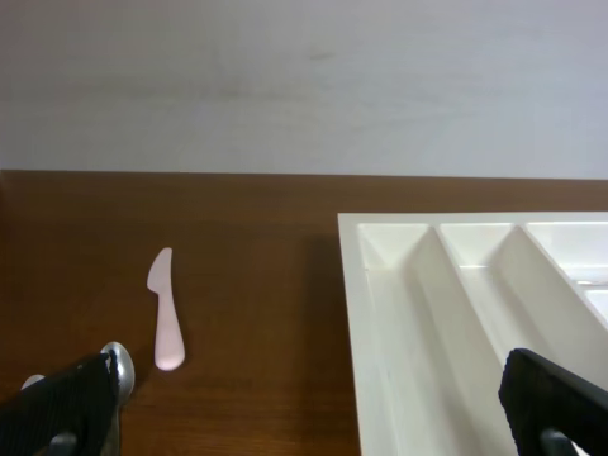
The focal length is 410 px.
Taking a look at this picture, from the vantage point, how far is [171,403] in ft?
0.93

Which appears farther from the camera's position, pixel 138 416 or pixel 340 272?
pixel 340 272

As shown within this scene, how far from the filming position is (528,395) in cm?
8.4

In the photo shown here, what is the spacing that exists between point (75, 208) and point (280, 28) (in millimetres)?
357

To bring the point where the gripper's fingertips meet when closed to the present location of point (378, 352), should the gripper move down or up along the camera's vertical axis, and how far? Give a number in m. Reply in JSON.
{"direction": "down", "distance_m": 0.045}

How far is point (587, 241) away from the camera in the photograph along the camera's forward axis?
393 mm

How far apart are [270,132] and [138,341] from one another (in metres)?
0.36

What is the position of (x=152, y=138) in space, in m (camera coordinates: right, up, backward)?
(-0.225, 0.133, -0.614)

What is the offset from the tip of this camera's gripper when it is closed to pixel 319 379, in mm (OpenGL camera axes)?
(11, -76, -203)

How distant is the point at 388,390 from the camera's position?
295mm

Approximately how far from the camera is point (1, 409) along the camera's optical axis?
67mm

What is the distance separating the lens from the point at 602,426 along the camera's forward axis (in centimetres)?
6.3

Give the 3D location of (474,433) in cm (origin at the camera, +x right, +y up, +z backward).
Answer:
(11.2, -13.5, -26.5)

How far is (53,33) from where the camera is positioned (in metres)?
0.56

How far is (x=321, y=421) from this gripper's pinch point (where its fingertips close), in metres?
0.20

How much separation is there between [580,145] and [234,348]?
552 millimetres

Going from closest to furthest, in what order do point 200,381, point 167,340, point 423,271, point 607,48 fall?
point 200,381, point 167,340, point 423,271, point 607,48

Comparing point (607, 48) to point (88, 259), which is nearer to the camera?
point (88, 259)

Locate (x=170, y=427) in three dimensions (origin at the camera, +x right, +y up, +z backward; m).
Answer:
(-0.087, -0.129, -0.266)

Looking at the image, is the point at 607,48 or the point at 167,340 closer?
the point at 167,340

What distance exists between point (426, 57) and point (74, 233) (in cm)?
49.0

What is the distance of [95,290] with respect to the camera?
0.39 metres

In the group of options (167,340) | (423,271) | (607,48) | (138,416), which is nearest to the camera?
(138,416)

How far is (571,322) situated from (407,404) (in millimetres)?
141

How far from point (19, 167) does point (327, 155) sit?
1.597 feet

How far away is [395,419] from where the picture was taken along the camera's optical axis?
275 millimetres

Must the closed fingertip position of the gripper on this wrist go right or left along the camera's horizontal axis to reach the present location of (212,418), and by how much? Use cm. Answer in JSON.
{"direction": "left", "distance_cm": 6.2}
